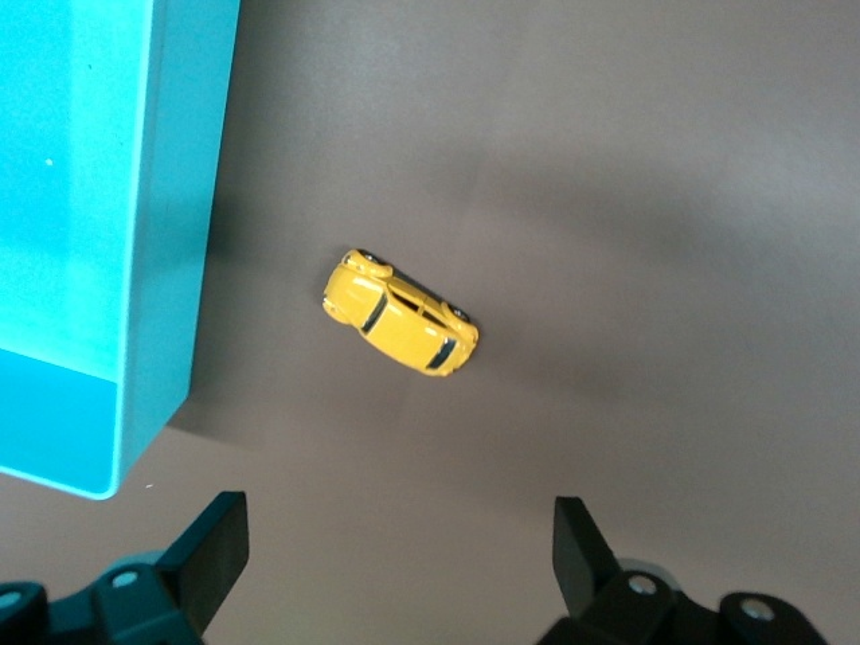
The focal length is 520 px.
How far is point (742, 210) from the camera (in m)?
0.316
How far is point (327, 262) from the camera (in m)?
0.348
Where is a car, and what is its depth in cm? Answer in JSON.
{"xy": [401, 331], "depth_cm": 32.7}
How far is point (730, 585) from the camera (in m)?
0.424
